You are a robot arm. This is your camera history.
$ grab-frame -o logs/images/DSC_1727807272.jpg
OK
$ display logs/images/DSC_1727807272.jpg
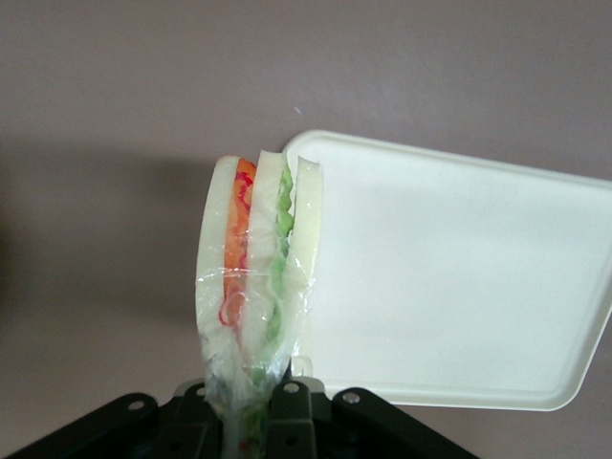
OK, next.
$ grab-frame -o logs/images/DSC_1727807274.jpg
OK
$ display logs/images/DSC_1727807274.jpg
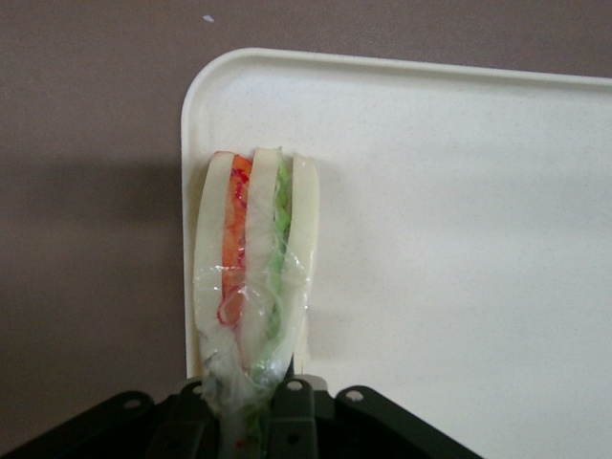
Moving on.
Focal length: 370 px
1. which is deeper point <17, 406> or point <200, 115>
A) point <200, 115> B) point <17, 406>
B) point <17, 406>
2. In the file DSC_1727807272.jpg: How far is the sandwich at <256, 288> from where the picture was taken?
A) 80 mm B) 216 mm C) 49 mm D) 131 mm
D) 131 mm
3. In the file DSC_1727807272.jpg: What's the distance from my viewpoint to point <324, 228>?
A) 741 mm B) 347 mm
B) 347 mm
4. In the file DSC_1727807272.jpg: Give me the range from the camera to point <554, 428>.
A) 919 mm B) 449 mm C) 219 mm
B) 449 mm
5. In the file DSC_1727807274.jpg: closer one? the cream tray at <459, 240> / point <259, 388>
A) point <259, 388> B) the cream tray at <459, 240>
A) point <259, 388>
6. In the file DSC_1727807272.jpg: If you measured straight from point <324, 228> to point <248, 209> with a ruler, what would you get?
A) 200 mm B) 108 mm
A) 200 mm
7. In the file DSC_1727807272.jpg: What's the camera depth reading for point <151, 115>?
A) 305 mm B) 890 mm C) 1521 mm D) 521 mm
A) 305 mm
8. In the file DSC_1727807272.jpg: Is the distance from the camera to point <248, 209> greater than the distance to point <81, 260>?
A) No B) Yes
A) No
